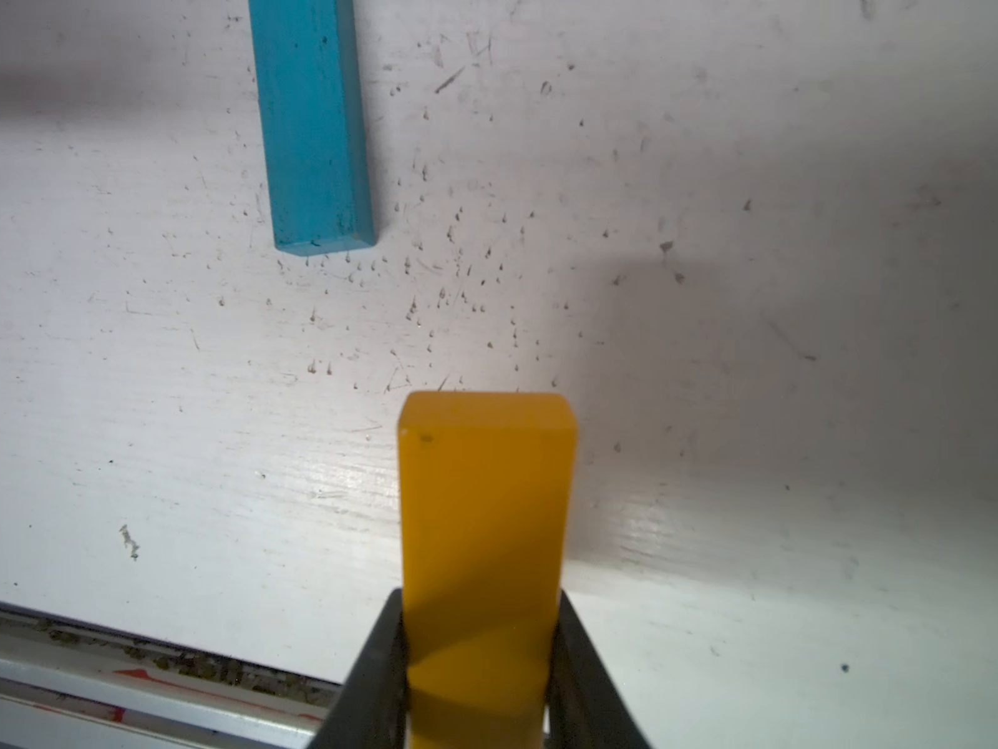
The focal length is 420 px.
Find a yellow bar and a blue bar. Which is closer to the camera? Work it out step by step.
Yellow bar: at (486, 448), depth ≈ 6.9 cm
Blue bar: at (303, 32), depth ≈ 12.9 cm
Depths: 6.9 < 12.9
Answer: yellow bar
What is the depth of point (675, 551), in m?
0.139
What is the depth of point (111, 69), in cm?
15.7
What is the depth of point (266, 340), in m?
0.156
